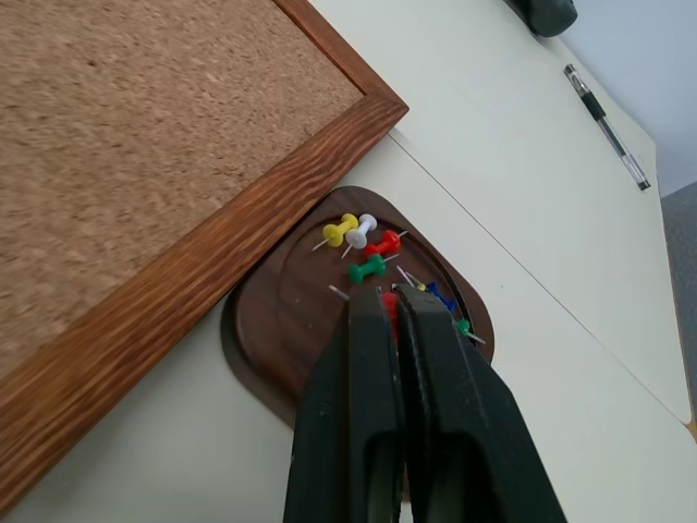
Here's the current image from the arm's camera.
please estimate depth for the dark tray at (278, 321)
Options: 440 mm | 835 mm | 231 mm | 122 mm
122 mm
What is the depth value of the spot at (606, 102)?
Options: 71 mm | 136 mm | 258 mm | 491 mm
491 mm
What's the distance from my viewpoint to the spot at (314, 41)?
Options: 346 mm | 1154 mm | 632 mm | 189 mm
189 mm
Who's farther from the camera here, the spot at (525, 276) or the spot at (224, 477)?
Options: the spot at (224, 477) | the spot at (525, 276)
the spot at (525, 276)
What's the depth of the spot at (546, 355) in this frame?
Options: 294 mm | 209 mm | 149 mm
209 mm
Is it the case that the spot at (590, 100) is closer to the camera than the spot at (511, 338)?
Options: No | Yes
No
